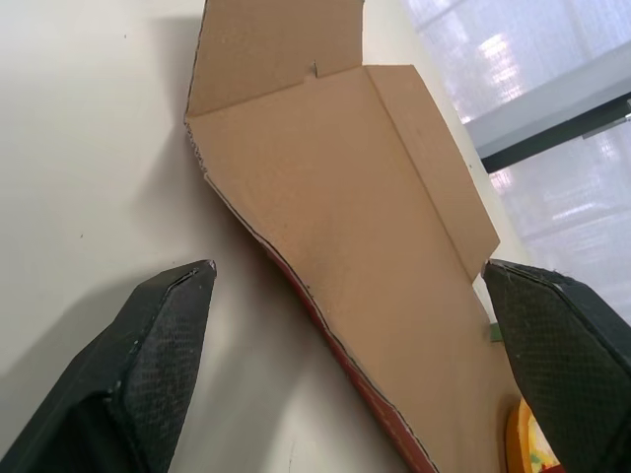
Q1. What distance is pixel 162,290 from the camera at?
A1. Approximately 7.4 cm.

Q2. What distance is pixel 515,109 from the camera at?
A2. Approximately 81.4 cm.

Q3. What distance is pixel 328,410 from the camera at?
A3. Approximately 13.4 cm.

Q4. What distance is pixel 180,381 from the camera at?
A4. Approximately 7.6 cm.

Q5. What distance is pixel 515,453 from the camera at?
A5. Approximately 23.1 cm.

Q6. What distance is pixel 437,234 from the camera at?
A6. Approximately 28.9 cm.

